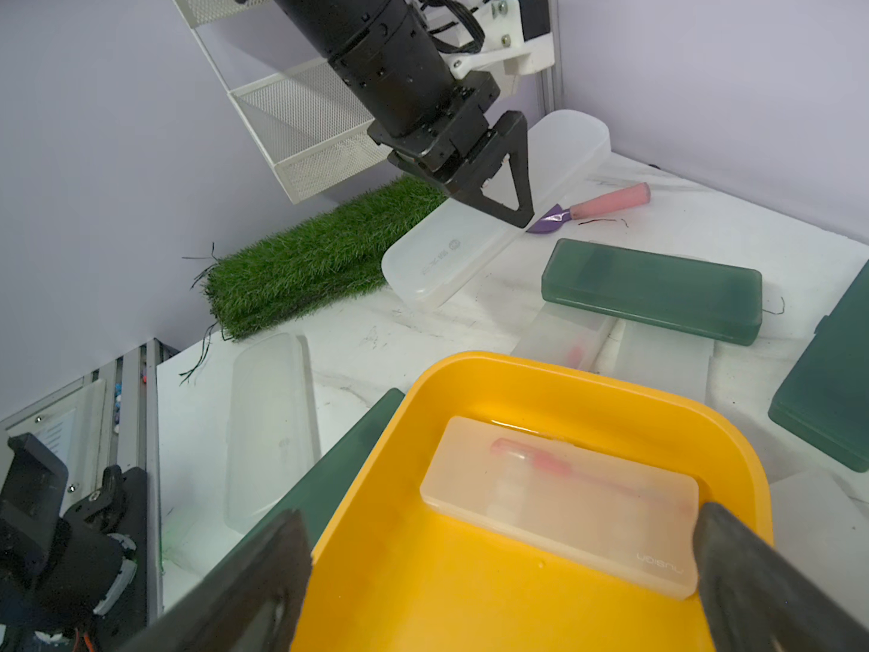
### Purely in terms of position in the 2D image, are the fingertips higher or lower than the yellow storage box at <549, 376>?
lower

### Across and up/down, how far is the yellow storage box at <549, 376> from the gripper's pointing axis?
0.041 meters right, 0.101 meters down

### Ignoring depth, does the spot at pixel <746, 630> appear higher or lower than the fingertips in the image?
lower

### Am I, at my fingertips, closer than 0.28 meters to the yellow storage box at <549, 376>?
yep

